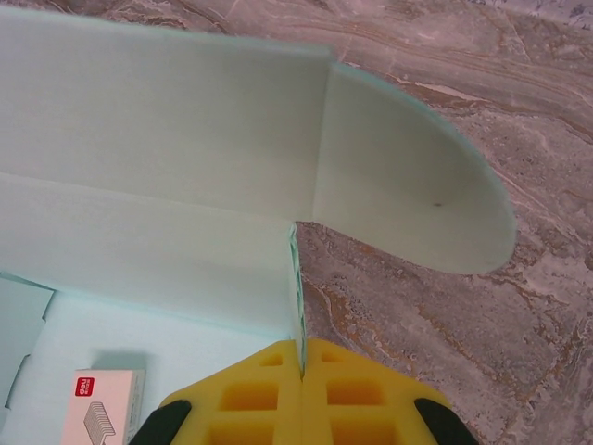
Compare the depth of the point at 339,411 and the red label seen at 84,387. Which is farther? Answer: The red label seen at 84,387.
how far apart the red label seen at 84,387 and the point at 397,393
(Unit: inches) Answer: 6.8in.
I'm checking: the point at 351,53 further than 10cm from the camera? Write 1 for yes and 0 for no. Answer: 1
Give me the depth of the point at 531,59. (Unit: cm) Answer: 29.4cm.
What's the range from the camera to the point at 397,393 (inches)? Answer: 2.6in.
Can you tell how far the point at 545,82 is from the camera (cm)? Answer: 28.4cm.
